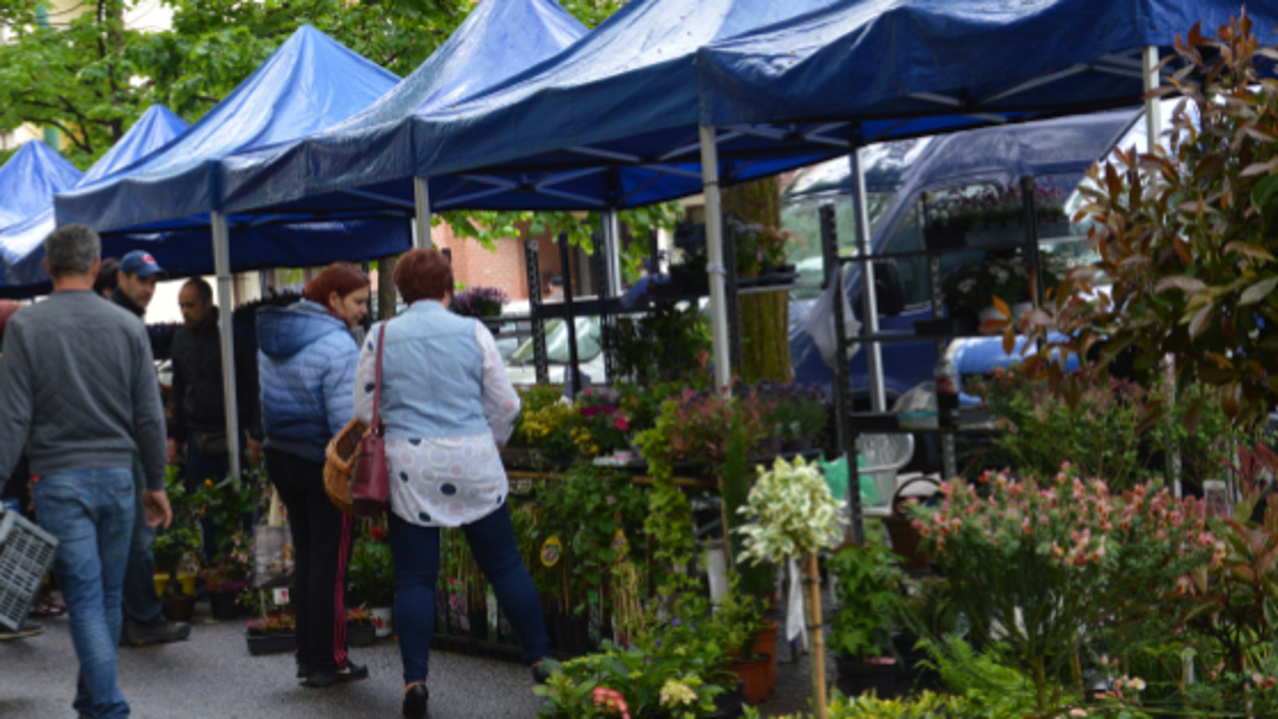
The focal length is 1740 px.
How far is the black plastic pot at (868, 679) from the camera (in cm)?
678.9
